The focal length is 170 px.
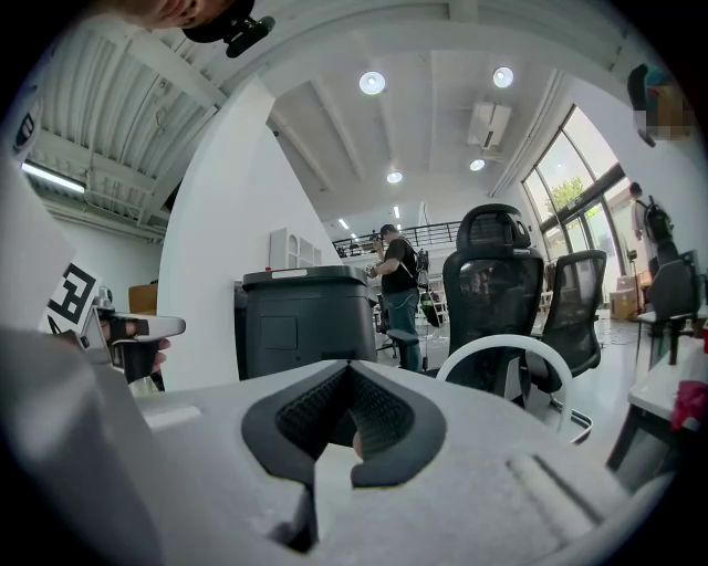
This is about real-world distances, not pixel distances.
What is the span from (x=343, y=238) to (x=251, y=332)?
5957mm

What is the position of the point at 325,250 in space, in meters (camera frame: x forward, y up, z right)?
(3.194, 0.577, -0.534)

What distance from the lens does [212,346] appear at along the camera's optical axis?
441mm

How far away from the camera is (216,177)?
18.74 inches

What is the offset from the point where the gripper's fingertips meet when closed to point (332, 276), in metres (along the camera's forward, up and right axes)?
(0.446, 0.063, -0.062)

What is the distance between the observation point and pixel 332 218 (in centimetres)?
596.1

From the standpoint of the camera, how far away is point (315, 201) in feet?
19.16

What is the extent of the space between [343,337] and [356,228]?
5898 mm

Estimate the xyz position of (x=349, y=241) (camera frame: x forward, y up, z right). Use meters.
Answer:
(6.006, 1.409, -0.152)

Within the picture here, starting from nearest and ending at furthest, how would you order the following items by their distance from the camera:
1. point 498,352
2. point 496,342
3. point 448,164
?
point 496,342, point 498,352, point 448,164

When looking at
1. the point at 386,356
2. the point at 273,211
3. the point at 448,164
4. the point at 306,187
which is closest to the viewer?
the point at 273,211

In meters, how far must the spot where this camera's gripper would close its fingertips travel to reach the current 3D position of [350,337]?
0.49

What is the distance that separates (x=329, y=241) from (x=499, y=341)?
361.2cm

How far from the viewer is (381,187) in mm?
5278

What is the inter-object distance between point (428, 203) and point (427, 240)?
1.29m

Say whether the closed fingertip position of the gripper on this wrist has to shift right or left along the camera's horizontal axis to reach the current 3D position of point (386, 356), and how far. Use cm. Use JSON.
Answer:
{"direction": "right", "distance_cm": 68.7}

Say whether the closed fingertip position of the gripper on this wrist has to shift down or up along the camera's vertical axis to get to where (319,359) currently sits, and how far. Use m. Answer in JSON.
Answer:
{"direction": "down", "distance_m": 0.228}

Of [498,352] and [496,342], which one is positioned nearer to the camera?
[496,342]

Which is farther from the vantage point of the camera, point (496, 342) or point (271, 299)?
point (271, 299)

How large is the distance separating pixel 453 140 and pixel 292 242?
16.829ft

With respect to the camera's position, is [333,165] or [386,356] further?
[333,165]

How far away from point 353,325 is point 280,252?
161.5cm

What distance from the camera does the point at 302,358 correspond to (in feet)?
1.79

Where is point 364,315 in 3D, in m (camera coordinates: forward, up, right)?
(0.618, -0.135, 0.043)

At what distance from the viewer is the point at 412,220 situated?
18.491 ft

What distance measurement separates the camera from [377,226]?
5.93 m

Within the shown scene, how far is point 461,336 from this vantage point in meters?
0.44
